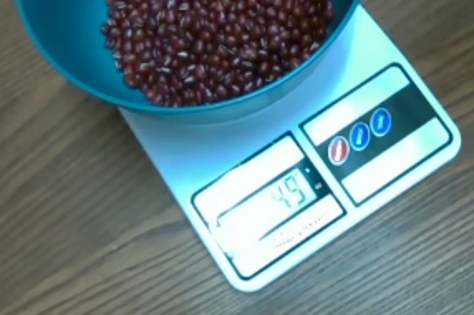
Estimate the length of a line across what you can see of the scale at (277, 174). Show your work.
Actual size ≈ 15.2 cm
Edge pixels: (181, 205), (407, 60)
Size in pixels = √((407 - 181)² + (205 - 60)²) = 269 px
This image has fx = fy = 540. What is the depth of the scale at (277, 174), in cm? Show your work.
Depth = focal length · actual size / size in pixels = 540 · 15.2 / 269 = 30.5 cm
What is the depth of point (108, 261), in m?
0.32
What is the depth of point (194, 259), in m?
0.31
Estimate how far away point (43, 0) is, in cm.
26.7
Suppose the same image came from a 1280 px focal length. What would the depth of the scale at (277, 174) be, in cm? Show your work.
Depth = focal length · actual size / size in pixels = 1280 · 15.2 / 269 = 72.3 cm
